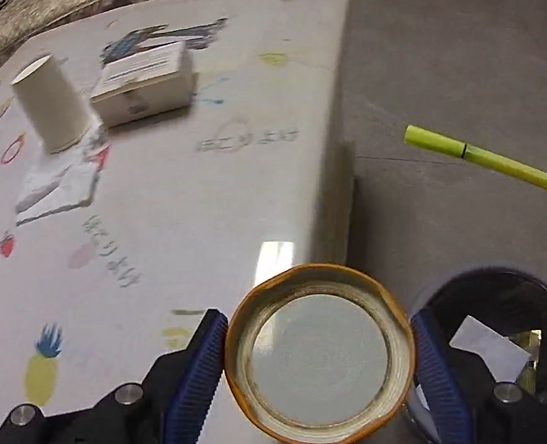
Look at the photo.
(1) Based on this photo, what's the distance between the spot at (244, 399) and the spot at (284, 122) (millimeters)? Number only.
Solution: 242
(2) Less than 700 millimeters between the lens and the spot at (116, 213)?
Solution: Yes
(3) How much further away from here is the spot at (500, 288) than the spot at (338, 119) (millimeters)? Number only.
Solution: 81
